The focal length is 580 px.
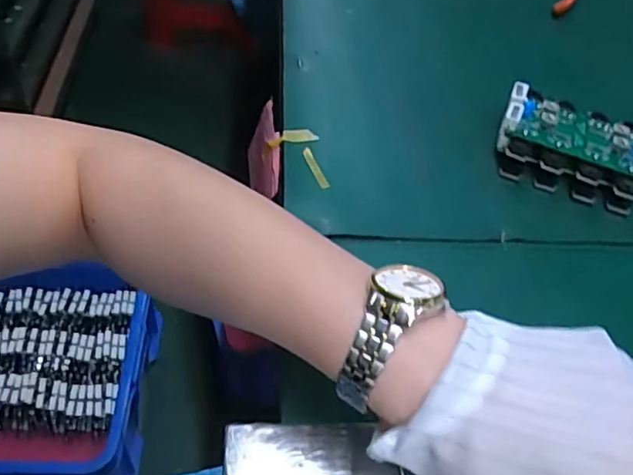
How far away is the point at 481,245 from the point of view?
0.38 metres

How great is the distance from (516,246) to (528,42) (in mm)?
358

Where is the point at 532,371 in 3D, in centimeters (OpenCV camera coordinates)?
(8.1, 5.1, 22.1)

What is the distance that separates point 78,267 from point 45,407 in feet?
0.85

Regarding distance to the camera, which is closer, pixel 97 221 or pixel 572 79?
pixel 97 221

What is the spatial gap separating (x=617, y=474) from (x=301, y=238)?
0.491ft

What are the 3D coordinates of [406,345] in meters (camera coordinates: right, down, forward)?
(0.035, 0.042, 0.224)

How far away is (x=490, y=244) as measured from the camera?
0.38 metres

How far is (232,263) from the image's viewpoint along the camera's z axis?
277mm

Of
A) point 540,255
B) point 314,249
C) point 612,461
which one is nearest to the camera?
point 612,461

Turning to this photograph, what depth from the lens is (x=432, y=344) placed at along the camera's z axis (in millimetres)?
231

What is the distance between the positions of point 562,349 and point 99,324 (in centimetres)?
96.8

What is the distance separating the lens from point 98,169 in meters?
0.27

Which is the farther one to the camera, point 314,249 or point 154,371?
point 154,371

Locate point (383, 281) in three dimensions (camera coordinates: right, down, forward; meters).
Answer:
(0.027, 0.018, 0.238)

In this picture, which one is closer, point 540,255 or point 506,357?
point 506,357

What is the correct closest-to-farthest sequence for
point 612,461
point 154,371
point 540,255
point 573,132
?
point 612,461, point 540,255, point 573,132, point 154,371

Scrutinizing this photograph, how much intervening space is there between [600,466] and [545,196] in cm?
25.6

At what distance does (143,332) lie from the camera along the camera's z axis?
0.97 metres

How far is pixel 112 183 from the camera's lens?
0.27 meters

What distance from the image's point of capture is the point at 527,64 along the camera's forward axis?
647 mm

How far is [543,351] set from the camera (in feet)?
0.75

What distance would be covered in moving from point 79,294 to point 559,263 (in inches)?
36.31
